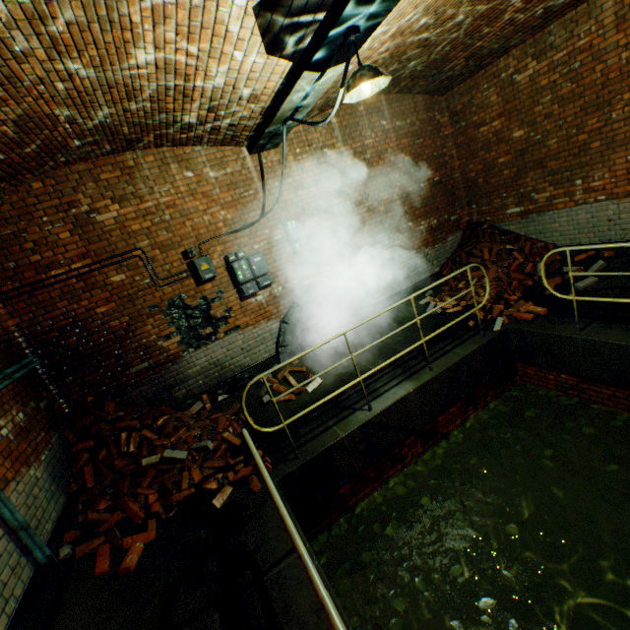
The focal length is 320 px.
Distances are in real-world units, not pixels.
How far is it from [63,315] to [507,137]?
874cm

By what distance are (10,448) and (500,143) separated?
937cm

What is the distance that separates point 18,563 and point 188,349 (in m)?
3.21

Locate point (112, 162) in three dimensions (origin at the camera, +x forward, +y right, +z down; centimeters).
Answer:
(484, -311, -234)

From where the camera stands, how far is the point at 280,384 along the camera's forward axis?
5871 millimetres

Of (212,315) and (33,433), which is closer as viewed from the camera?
(33,433)

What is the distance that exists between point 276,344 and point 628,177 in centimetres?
663

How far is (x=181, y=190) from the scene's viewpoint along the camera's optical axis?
5.27m

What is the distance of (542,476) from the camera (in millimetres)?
6449

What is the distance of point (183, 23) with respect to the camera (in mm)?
2645

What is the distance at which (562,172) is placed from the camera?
232 inches

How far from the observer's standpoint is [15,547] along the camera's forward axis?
115 inches

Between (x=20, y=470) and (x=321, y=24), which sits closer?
(x=321, y=24)

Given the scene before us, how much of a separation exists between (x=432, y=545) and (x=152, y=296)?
6.44 m

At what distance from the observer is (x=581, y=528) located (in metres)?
6.08

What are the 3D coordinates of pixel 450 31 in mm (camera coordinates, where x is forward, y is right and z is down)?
(4852, 2085, -4359)

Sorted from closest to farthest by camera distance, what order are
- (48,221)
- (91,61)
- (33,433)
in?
(91,61)
(33,433)
(48,221)

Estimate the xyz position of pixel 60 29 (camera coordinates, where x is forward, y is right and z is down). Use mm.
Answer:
(2385, -1926, -2165)

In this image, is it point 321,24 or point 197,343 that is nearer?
point 321,24

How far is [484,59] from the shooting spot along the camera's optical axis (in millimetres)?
5957

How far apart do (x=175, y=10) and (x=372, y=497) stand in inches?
234

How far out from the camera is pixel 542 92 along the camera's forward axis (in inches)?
223

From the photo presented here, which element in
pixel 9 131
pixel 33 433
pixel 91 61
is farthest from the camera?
pixel 33 433
